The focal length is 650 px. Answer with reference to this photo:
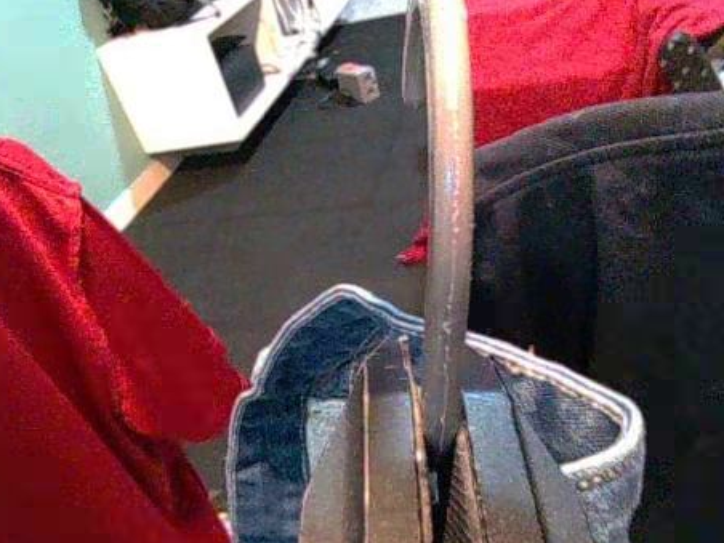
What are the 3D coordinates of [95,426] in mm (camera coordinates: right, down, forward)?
(-169, 99, 417)

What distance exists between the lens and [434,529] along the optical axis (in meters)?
0.079

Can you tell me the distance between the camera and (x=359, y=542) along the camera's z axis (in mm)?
68

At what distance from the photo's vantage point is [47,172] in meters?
0.403

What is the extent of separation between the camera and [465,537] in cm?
7.1

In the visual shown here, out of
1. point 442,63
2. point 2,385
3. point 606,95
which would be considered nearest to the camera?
point 442,63

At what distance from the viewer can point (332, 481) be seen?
0.076 meters

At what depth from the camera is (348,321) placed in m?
0.142

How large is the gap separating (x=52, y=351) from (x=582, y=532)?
1.239ft

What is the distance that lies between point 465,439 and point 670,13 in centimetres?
116.8

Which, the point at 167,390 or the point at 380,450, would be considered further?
the point at 167,390

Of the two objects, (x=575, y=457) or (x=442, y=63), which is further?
(x=575, y=457)

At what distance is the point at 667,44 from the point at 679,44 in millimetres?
20

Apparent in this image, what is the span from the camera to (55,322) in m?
0.386

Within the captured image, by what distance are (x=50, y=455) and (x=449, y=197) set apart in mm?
360

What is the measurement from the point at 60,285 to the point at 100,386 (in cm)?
7.1

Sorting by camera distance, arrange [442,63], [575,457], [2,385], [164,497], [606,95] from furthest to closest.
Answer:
[606,95], [164,497], [2,385], [575,457], [442,63]

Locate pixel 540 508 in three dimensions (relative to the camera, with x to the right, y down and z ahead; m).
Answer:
(0.019, 0.026, 0.071)

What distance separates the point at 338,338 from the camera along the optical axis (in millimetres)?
144

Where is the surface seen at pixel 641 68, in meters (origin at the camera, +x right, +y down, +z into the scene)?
(0.462, -0.335, 1.079)

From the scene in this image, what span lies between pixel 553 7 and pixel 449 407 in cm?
126.5

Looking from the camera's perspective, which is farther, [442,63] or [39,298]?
[39,298]

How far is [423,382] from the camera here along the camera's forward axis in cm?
7.9
